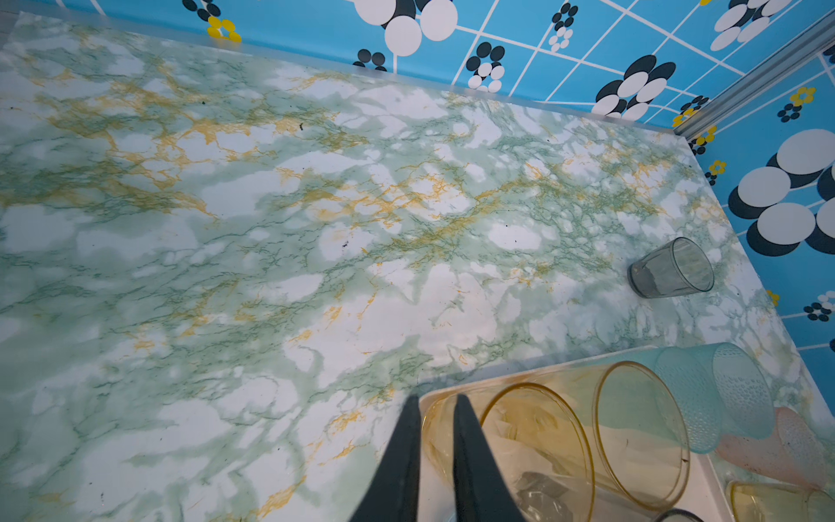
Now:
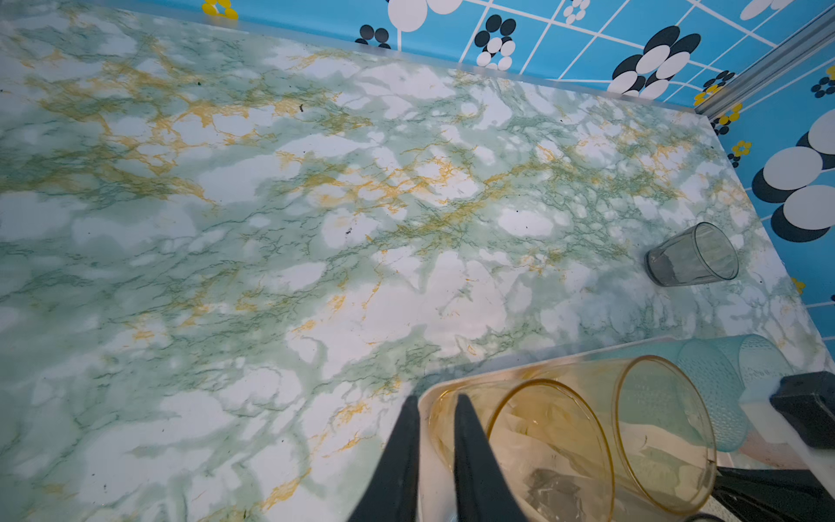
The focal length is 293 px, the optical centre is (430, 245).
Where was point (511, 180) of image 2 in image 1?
[500, 196]
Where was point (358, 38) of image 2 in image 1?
[355, 61]
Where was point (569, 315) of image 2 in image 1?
[556, 326]
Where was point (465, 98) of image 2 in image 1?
[457, 119]
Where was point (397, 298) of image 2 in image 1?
[392, 309]
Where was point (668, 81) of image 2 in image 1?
[648, 104]
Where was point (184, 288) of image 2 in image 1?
[185, 298]
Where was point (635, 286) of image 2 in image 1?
[619, 297]
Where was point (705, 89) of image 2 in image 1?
[682, 112]
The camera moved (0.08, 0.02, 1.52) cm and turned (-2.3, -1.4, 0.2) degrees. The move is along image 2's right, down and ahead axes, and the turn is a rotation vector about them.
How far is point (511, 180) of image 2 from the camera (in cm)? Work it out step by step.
In image 1: (500, 196)
Lens distortion: small
Corrected for the turn = (500, 196) rotated by (2.3, 1.4, -0.2) degrees = (508, 183)
Parallax in x = 508 - 511 = -3 px, too small to triangulate
Estimated depth: about 41.9 cm
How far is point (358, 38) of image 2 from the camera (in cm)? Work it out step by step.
In image 1: (355, 61)
Lens distortion: small, but non-square pixels can throw off triangulation
Estimated depth: about 43.9 cm
